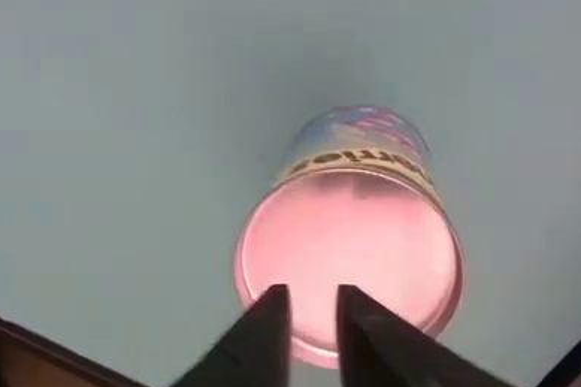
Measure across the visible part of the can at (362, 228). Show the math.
Physical size ≈ 6.5 cm
Edge pixels: (235, 269), (443, 203)
Apparent size = √((443 − 235)² + (269 − 203)²) = 218 px
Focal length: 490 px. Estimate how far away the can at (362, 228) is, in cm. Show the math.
Distance = focal length × physical size ÷ apparent size = 490 × 6.5 ÷ 218 = 14.6 cm
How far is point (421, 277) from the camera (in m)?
0.14
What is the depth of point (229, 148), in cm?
24.0
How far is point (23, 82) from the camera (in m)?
0.25
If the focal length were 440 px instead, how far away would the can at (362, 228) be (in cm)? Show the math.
Distance = focal length × physical size ÷ apparent size = 440 × 6.5 ÷ 218 = 13.1 cm
